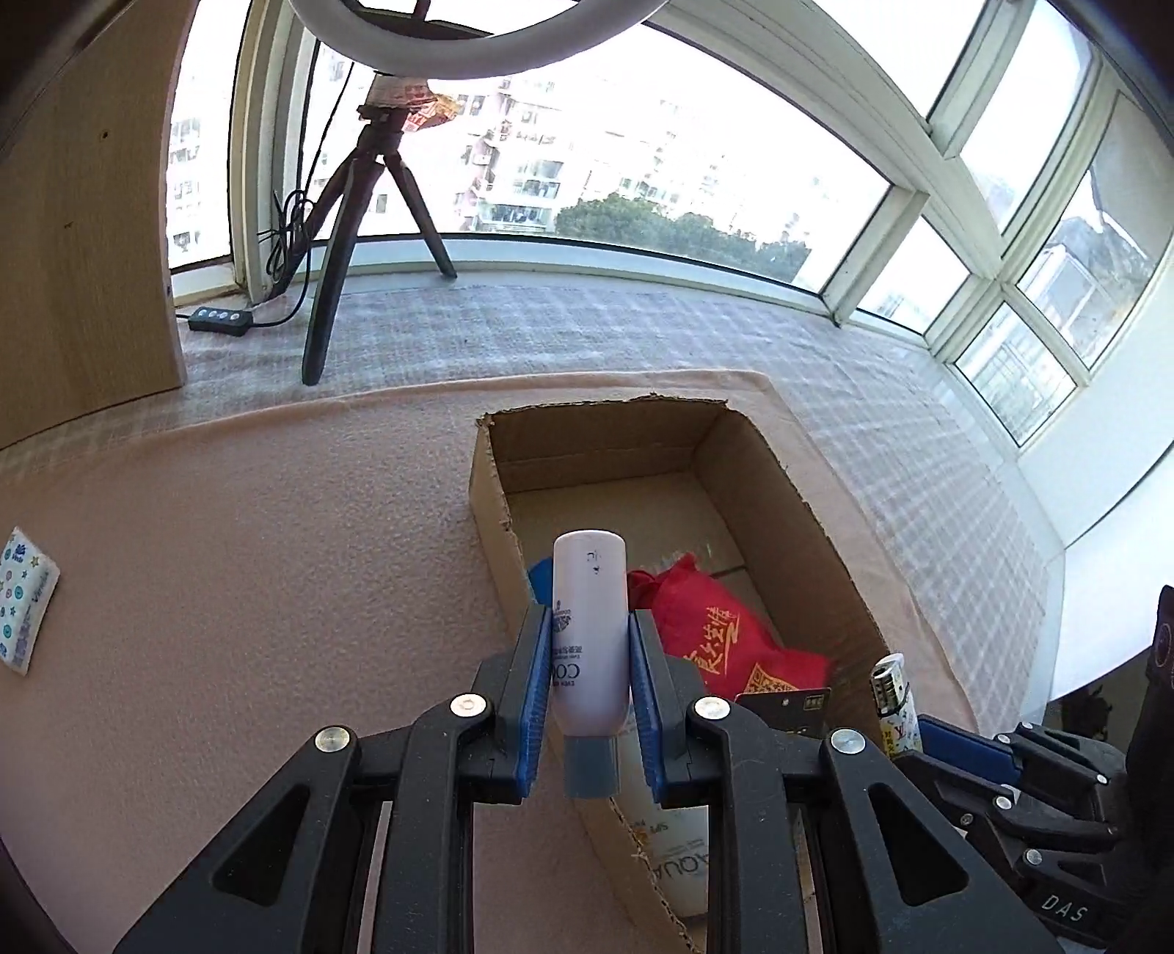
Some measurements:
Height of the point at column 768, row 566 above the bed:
0.022 m
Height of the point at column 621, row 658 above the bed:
0.112 m
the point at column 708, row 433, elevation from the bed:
0.041 m
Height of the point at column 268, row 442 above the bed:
0.000 m
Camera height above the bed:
0.213 m
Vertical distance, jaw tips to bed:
0.094 m
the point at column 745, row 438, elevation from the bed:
0.058 m
